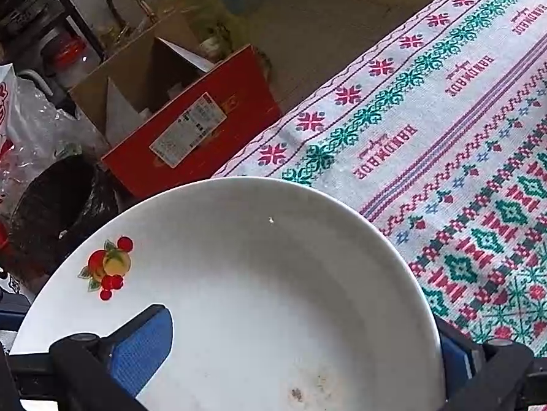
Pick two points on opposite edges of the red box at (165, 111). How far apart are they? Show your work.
Actual size ~ 28.1 cm
Edges: (104, 163), (237, 51)
Size in the image = sqrt((237 - 104)**2 + (163 - 51)**2) = 174 px
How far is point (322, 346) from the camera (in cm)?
14.7
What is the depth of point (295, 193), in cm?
15.8
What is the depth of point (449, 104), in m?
0.230
